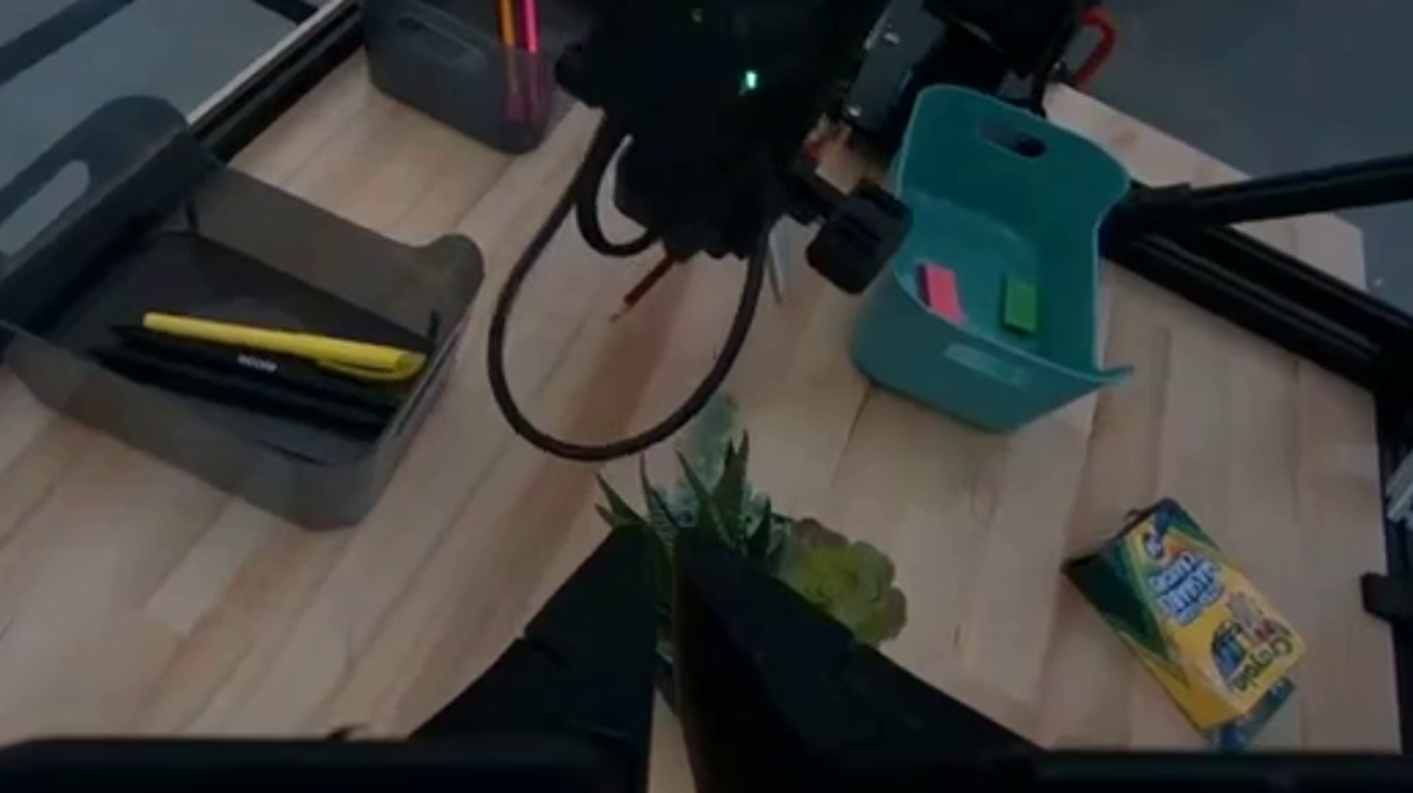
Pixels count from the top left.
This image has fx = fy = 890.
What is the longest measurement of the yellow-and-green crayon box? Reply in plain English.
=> Approximately 115 mm.
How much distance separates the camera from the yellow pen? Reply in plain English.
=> 443 mm from the camera.
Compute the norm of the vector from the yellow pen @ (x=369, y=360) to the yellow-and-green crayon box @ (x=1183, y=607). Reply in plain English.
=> The distance is about 437 mm.
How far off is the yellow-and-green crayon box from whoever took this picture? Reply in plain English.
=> The depth is 457 mm.
